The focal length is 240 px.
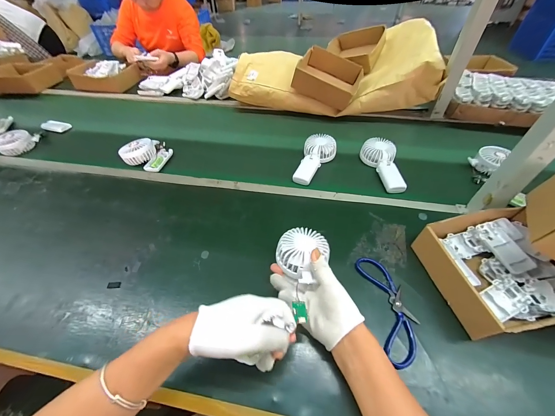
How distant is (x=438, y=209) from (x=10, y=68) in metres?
1.692

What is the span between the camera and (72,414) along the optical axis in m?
0.252

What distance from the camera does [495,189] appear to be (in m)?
0.452

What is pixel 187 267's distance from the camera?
18.03 inches

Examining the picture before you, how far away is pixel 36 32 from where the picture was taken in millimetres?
1350

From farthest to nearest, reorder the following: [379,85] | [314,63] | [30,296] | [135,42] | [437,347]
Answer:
[135,42]
[314,63]
[379,85]
[30,296]
[437,347]

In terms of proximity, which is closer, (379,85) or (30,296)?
(30,296)

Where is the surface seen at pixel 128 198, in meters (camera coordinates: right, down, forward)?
(-0.365, -0.023, 0.587)

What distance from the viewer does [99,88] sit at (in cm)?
98.6

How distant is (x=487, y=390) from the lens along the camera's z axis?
0.327 meters

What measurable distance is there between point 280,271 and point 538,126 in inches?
18.26

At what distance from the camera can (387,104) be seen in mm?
766

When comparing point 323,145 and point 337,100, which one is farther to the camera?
point 337,100

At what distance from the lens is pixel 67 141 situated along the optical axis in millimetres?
796

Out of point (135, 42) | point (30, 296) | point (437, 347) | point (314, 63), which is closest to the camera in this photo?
point (437, 347)

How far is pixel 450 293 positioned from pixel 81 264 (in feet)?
2.184

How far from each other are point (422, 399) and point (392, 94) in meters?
0.758

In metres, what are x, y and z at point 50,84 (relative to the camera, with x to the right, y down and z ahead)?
(-0.970, -0.526, 1.023)

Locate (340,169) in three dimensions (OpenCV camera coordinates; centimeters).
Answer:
(18.5, -11.5, 70.8)

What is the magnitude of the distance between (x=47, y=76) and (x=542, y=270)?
1.645m

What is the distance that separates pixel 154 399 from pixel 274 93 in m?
0.815

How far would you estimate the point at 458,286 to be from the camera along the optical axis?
370 mm

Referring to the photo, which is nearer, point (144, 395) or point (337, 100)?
point (144, 395)
